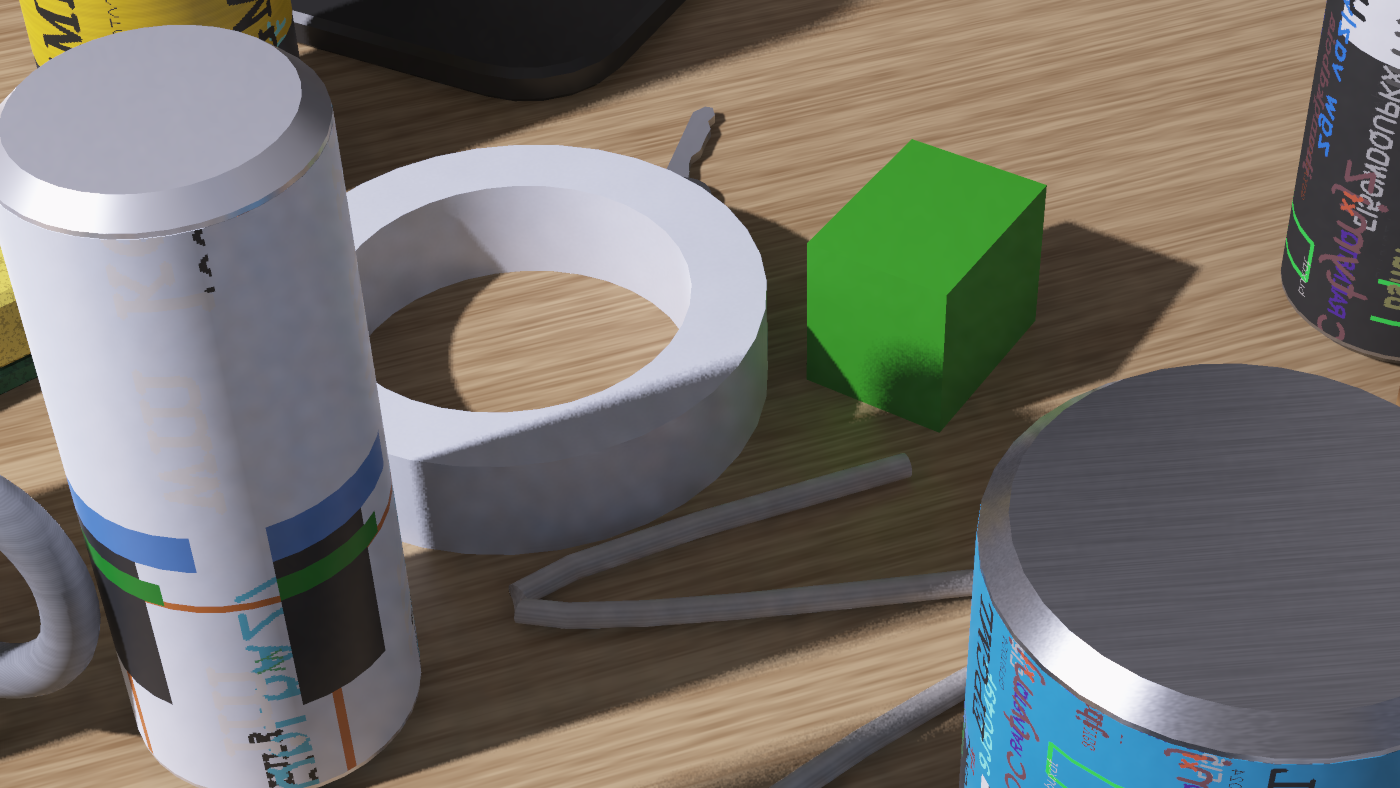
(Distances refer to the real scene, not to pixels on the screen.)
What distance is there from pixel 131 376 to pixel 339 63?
0.869ft

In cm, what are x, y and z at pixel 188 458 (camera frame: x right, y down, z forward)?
(-7.9, 1.0, 36.1)

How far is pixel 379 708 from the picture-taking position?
417mm

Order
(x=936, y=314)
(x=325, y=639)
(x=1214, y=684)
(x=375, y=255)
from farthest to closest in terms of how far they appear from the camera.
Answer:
(x=375, y=255) > (x=936, y=314) > (x=325, y=639) > (x=1214, y=684)

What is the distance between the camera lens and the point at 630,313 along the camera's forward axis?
522mm

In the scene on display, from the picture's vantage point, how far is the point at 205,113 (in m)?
0.35

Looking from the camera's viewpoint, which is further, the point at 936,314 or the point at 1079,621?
the point at 936,314

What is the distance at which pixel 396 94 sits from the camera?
1.938ft

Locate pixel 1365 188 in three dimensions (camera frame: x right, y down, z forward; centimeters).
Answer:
(13.5, -4.2, 47.5)

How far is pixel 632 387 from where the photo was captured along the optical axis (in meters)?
0.47

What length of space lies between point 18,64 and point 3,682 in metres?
0.24

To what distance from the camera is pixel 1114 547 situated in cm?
30.8

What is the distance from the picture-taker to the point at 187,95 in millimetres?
352

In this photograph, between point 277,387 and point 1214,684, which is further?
point 277,387

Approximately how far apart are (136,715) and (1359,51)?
0.27 meters

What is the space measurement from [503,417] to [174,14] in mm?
126

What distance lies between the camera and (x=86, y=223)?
33.3 cm

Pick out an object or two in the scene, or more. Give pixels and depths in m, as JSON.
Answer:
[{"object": "can", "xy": [214, 397], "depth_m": 0.355}]
